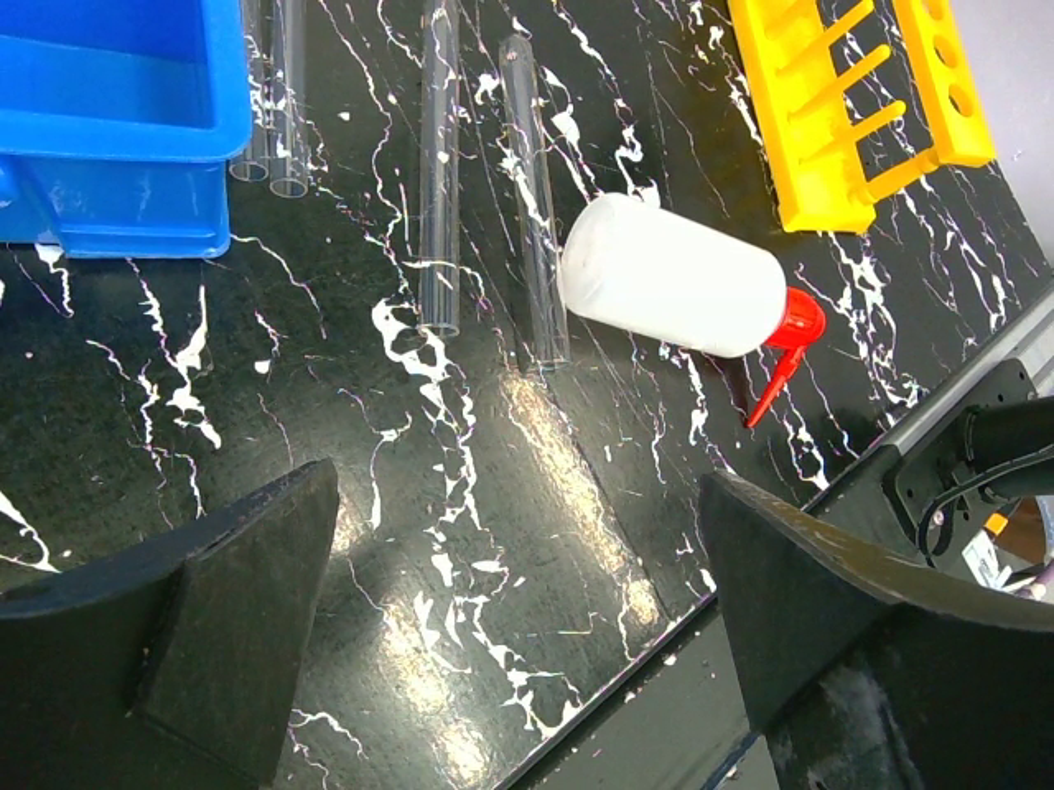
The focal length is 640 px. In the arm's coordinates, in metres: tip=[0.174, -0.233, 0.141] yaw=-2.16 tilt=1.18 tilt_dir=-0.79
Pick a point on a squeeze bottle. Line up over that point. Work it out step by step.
Squeeze bottle: at (646, 270)
Going straight down, the gripper lands at: (381, 524)
Offset right in the image ≈ 0.098 m
Offset up in the image ≈ 0.114 m
Image right, in the arm's axes = (cos(yaw), sin(yaw)) = (cos(-2.16), sin(-2.16)) = (-0.556, -0.831)
Image up, in the arm's axes = (-sin(yaw), cos(yaw)) = (0.831, -0.556)
Move = offset right · image right + offset up · image up = 0.098 · (-0.556, -0.831) + 0.114 · (0.831, -0.556) = (0.040, -0.145) m
Goal = tip + move = (0.174, -0.233) + (0.040, -0.145) = (0.214, -0.378) m
Length of the move = √(0.040² + (-0.145)²) = 0.150 m
Already lined up (within 0.02 m)? 0.150 ≥ 0.02, so no
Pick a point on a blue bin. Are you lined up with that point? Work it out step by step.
Blue bin: at (122, 91)
Going straight down, the gripper lands at: (381, 524)
Offset right in the image ≈ -0.117 m
Offset up in the image ≈ 0.161 m
Image right, in the arm's axes = (cos(yaw), sin(yaw)) = (cos(-2.16), sin(-2.16)) = (-0.556, -0.831)
Image up, in the arm's axes = (-sin(yaw), cos(yaw)) = (0.831, -0.556)
Move = offset right · image right + offset up · image up = -0.117 · (-0.556, -0.831) + 0.161 · (0.831, -0.556) = (0.199, 0.008) m
Goal = tip + move = (0.174, -0.233) + (0.199, 0.008) = (0.373, -0.225) m
Length of the move = √(0.199² + 0.008²) = 0.199 m
Lined up (within 0.02 m)? 0.199 ≥ 0.02, so no
